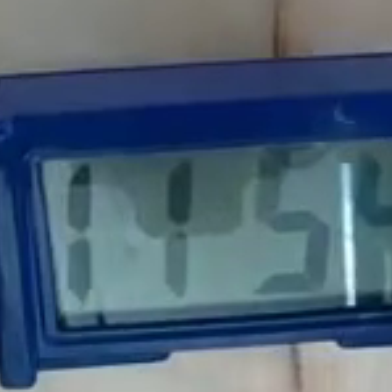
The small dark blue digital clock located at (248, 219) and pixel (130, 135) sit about 1.7 centimetres from each other.
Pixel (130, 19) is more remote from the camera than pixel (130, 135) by 2.5 centimetres.
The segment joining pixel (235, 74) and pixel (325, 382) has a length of 6.3 centimetres.
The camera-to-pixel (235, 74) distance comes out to 10.1 centimetres.
